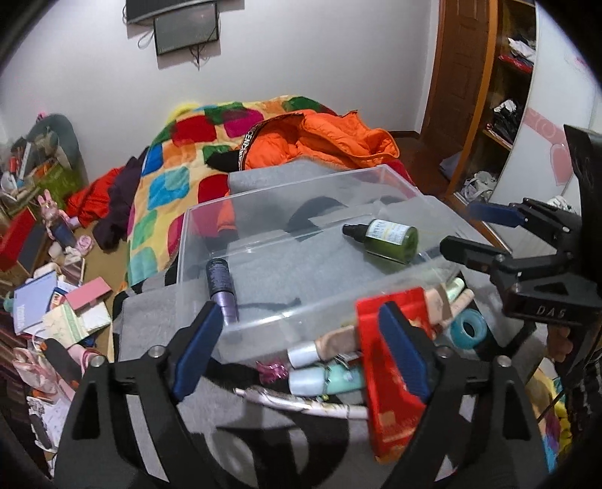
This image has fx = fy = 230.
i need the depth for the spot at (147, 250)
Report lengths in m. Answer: 0.419 m
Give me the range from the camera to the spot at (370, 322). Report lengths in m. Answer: 0.146 m
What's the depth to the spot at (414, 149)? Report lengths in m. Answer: 1.956 m
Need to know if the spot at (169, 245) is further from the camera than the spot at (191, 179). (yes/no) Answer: no
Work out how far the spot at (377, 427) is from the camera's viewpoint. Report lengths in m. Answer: 0.113 m
